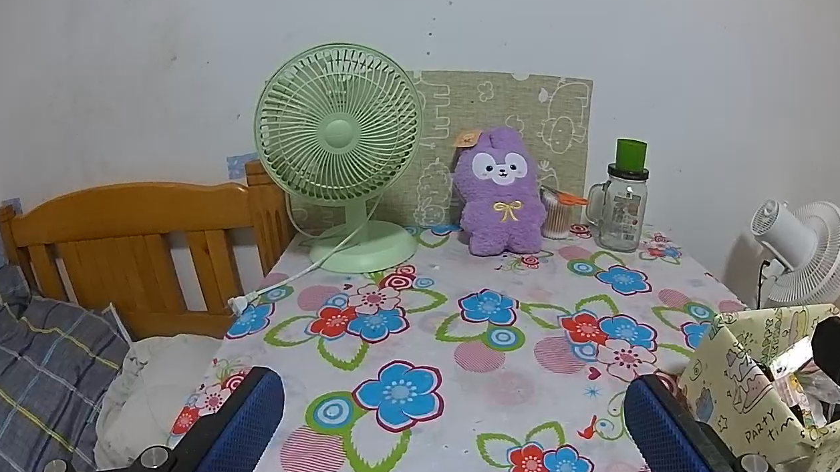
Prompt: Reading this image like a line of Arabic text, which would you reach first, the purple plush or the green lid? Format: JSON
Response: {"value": "the green lid"}

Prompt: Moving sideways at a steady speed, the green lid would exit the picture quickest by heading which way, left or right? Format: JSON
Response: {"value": "right"}

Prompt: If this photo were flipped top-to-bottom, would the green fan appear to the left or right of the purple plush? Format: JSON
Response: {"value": "left"}

